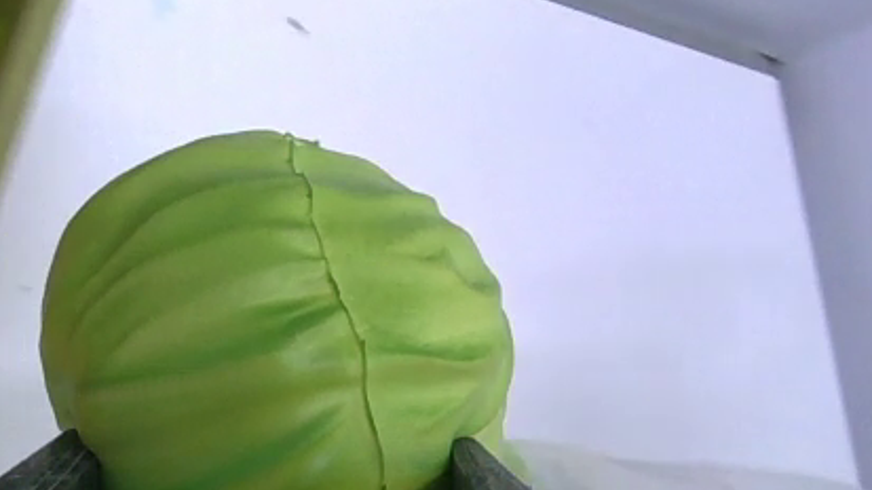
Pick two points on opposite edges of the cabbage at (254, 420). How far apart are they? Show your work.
Physical size ≈ 6.2 cm
Endpoints: (101, 464), (512, 348)
Apparent size = √((512 - 101)² + (464 - 348)²) = 427 px
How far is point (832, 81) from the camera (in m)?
0.865
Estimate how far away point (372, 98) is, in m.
0.537
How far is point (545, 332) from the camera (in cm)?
59.0
